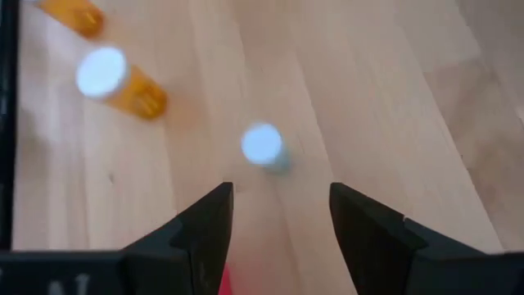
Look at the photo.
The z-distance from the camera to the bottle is 17 cm.
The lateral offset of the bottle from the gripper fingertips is 1 cm left.
